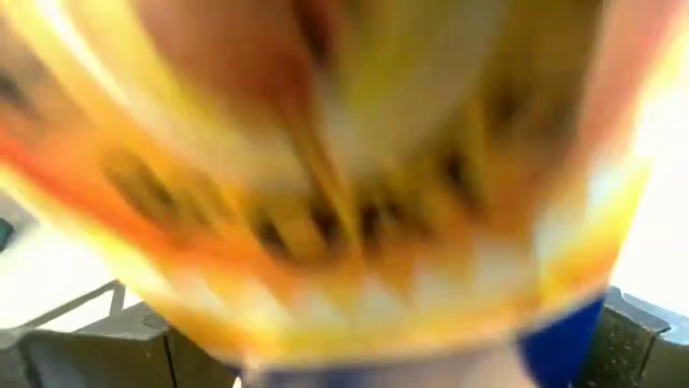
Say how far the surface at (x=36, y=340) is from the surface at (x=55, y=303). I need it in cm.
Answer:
Estimated: 235.6 centimeters.
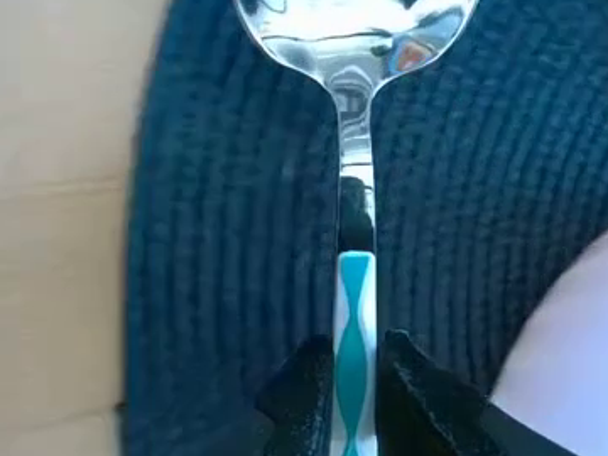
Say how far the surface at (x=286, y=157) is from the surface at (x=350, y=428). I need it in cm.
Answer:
Estimated: 5.7 centimeters.
